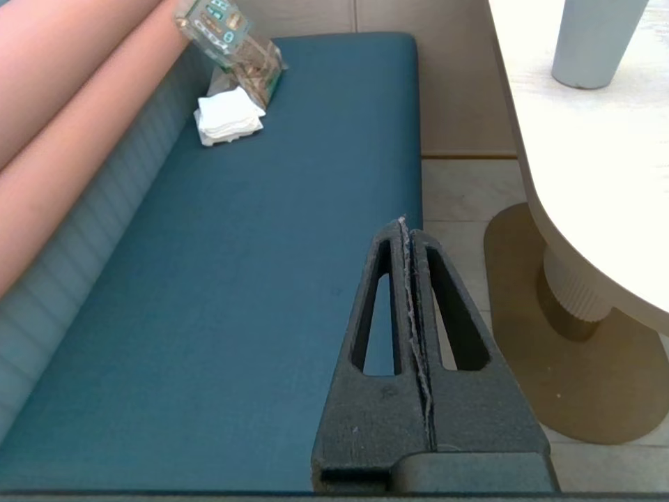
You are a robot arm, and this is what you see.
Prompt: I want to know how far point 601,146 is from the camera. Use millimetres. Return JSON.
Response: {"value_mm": 387}

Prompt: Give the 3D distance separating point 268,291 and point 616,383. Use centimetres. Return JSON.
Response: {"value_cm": 83.6}

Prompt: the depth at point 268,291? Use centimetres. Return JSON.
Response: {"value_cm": 70.1}

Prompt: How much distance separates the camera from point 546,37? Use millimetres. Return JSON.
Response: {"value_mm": 534}

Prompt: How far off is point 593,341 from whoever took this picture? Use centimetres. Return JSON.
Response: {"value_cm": 106.1}

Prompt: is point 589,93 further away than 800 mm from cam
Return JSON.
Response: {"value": false}

